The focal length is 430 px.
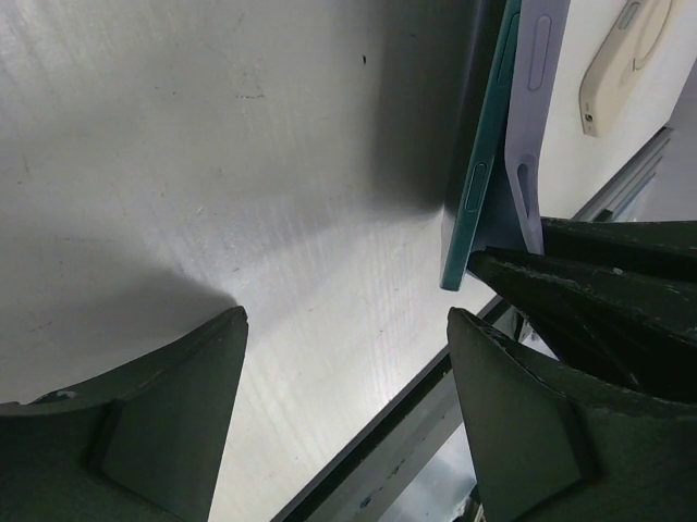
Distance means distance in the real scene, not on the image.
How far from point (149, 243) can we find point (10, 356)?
1.61 inches

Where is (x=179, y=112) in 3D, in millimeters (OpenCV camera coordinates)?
(-42, -37, 102)

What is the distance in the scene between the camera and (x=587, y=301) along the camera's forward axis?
13.3cm

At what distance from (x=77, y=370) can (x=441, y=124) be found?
0.160m

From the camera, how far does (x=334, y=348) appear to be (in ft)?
0.676

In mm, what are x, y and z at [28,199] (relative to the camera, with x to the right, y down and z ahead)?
(-68, -14, 88)

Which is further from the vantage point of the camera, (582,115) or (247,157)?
(582,115)

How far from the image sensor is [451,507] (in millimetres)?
673

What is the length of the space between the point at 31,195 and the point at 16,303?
0.086 ft

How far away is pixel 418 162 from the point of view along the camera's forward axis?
0.184 m

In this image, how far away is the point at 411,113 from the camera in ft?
0.544

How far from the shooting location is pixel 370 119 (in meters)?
0.151

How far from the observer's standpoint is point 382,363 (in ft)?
0.829

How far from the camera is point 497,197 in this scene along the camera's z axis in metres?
0.139

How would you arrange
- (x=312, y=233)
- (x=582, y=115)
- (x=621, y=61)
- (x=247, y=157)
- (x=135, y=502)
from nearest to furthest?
1. (x=135, y=502)
2. (x=247, y=157)
3. (x=312, y=233)
4. (x=621, y=61)
5. (x=582, y=115)

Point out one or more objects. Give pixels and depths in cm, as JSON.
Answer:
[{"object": "teal phone", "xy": [478, 185], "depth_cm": 13.6}, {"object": "case", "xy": [536, 98], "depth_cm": 11.5}]

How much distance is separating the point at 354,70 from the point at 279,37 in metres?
0.031

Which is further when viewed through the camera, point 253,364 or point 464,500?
point 464,500
